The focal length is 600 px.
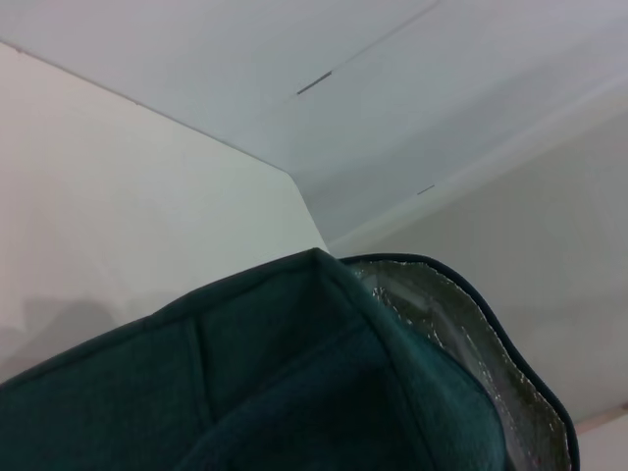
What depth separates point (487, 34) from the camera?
695 mm

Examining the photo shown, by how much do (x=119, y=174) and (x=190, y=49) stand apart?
0.120 meters

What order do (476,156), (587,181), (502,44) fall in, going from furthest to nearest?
(587,181), (476,156), (502,44)

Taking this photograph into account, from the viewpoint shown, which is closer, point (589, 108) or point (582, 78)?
point (582, 78)

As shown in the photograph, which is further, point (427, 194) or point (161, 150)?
point (427, 194)

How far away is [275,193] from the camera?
0.772 meters

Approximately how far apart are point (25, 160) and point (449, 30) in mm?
463

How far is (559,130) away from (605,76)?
0.873ft

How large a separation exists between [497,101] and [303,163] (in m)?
0.333

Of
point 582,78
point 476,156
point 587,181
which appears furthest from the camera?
point 587,181

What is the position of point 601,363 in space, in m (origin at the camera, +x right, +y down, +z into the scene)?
(0.730, 0.312, 1.501)

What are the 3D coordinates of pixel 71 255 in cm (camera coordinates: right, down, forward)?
(-14.2, 1.0, 36.0)

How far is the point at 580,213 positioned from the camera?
4.912 ft

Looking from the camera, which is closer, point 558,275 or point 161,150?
point 161,150

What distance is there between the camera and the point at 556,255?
4.975 feet

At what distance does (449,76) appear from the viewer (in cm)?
76.7

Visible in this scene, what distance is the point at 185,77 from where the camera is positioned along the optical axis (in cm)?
52.3

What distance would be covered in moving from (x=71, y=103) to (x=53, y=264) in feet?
0.500

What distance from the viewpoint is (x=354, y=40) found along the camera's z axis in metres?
0.581

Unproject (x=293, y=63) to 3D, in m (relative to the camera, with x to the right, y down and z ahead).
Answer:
(-0.014, -0.168, 0.576)

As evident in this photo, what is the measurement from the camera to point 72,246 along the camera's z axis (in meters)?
0.364

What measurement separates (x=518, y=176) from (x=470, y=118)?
2.059ft

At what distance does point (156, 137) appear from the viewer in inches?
21.24
